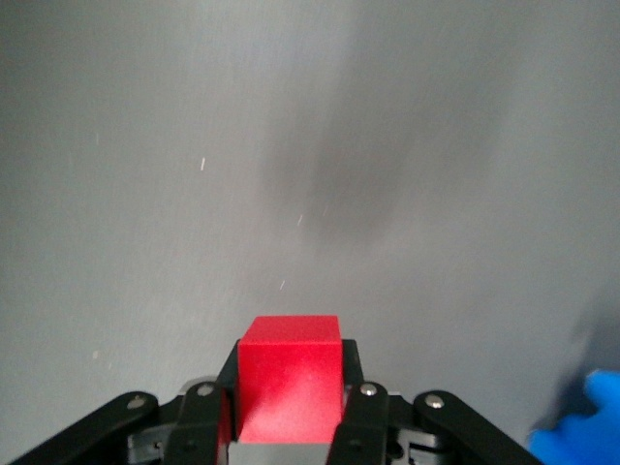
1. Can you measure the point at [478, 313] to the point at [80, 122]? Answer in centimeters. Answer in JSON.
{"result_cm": 28.6}
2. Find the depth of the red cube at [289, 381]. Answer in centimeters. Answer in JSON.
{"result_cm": 12.5}
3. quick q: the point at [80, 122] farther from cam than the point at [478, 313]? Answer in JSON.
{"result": false}
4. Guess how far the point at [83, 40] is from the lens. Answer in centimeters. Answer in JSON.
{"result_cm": 21.5}
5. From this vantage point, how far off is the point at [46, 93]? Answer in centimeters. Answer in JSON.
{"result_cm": 21.9}
